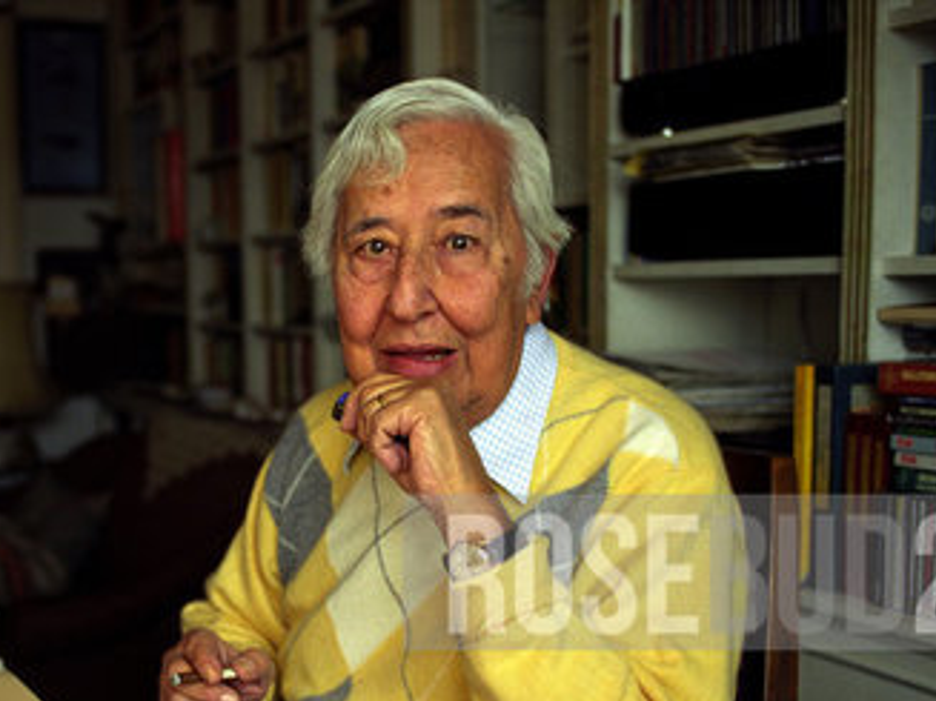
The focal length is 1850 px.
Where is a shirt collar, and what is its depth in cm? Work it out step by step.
Position in the image: (513, 419)
Edge pixels: (485, 467), (556, 347)
Span in pixels = sqrt((556 - 485)^2 + (467 - 347)^2) = 139 px
Physical span: about 14.4 cm
Depth = focal length * physical span / span in pixels = 1850 * 14.4 / 139 = 191.7 cm
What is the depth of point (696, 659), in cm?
174.1
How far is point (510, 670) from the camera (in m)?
1.644
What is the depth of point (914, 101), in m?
2.194
